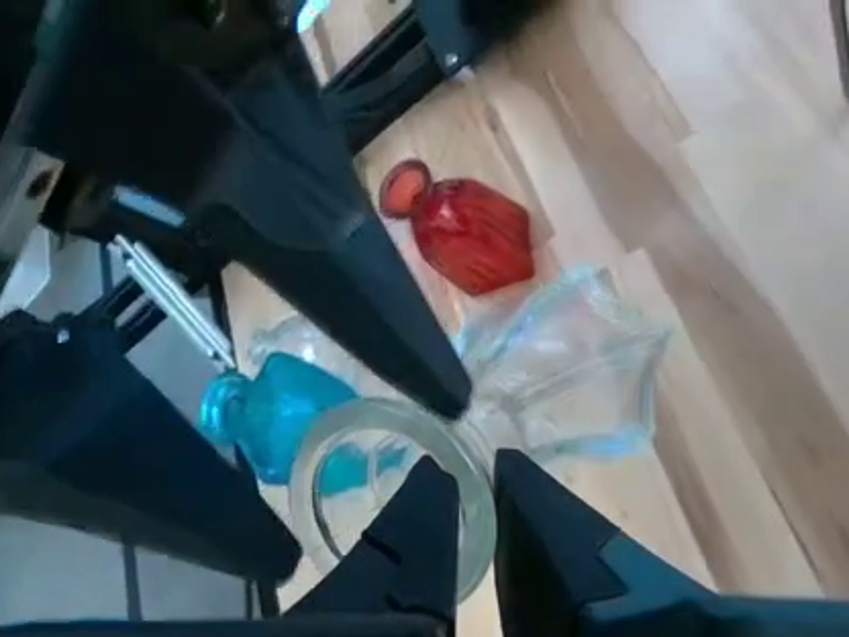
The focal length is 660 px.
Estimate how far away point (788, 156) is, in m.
0.355
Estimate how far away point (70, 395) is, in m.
0.139
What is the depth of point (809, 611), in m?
0.036
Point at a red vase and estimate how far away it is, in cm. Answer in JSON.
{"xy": [470, 223], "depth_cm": 40.5}
